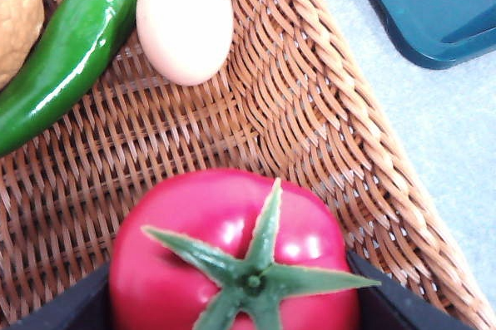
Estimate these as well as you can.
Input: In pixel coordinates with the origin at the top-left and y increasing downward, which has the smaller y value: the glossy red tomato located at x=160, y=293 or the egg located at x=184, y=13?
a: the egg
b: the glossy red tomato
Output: a: the egg
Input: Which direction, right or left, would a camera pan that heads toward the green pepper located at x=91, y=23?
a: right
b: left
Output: b: left
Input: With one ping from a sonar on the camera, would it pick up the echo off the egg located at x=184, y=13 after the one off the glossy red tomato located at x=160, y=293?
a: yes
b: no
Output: a: yes
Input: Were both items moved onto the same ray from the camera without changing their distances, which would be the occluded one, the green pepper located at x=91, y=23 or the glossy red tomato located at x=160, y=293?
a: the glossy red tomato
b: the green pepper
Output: b: the green pepper
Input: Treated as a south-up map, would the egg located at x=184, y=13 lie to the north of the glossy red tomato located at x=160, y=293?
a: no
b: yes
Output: a: no
